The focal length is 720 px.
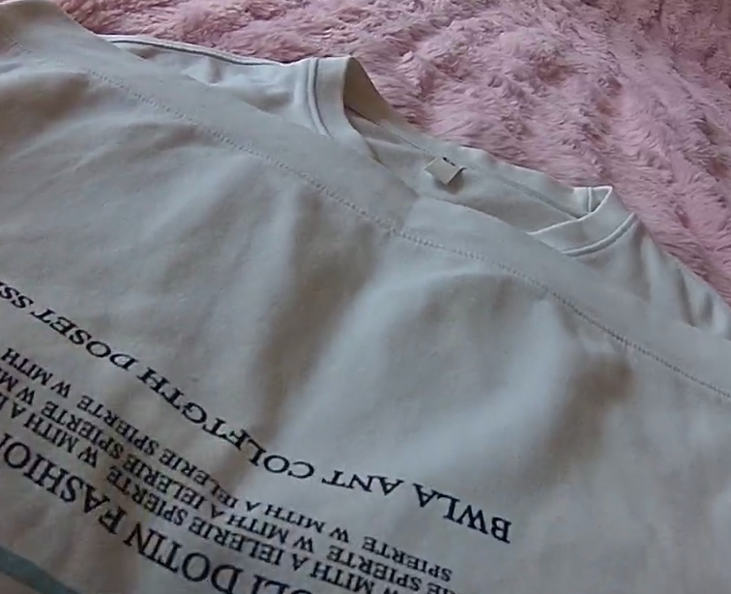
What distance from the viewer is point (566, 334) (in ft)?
0.931

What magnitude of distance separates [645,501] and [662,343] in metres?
0.101

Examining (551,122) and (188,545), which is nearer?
(188,545)

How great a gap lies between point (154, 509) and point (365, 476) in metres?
0.060

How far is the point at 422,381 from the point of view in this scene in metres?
0.236

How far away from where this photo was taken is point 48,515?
6.11 inches

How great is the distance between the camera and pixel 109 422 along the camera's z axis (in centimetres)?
18.1

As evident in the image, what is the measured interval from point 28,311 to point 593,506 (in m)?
0.185

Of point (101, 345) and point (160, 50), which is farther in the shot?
point (160, 50)

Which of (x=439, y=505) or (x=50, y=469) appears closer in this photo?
(x=50, y=469)

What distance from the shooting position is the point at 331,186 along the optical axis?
31.0cm

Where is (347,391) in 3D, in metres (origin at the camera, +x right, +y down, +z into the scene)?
(-0.006, 0.029, 0.222)

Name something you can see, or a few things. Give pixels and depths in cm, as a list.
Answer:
- pale grey-white T-shirt (273, 298): 24.3 cm

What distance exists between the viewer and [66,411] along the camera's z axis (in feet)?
0.582

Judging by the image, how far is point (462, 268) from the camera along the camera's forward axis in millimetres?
295

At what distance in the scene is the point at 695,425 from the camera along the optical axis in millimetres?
269

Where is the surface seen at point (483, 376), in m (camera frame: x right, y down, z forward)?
(0.041, 0.027, 0.248)

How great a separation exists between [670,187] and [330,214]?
0.316 meters
